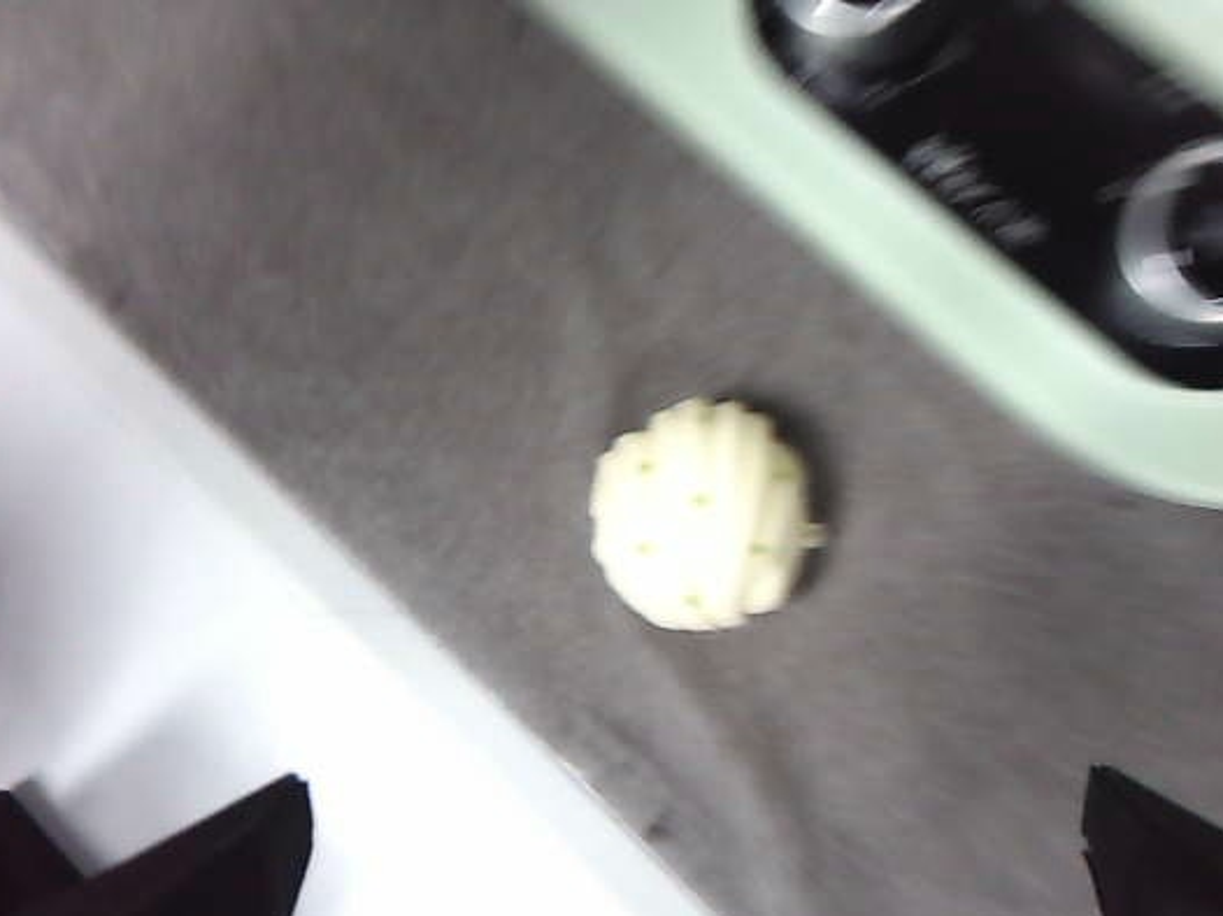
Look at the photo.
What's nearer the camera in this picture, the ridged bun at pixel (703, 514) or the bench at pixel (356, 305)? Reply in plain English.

Looks like the ridged bun.

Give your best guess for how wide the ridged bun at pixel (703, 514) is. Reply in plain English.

I'd say 5.6 cm.

